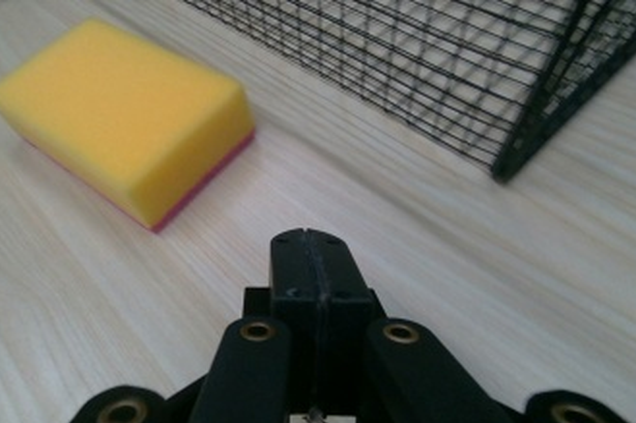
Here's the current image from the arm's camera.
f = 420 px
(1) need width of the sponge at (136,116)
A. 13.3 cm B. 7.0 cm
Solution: B
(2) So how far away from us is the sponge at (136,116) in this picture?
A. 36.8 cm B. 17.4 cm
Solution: B
